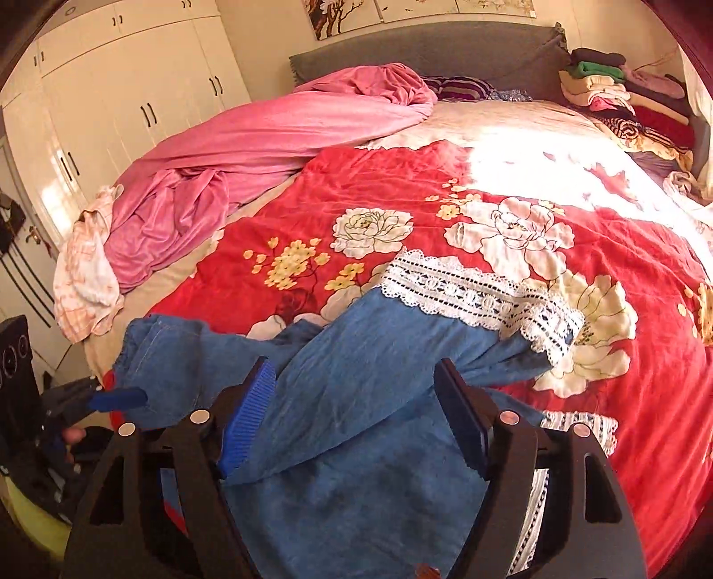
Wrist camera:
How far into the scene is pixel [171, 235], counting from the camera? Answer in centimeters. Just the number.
54.6
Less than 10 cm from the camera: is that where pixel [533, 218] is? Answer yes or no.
no
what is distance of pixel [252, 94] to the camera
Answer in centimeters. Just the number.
217.7
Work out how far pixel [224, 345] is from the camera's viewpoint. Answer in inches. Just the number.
8.4
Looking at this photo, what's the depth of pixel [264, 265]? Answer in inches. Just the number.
14.5
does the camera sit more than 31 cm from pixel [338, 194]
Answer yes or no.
yes
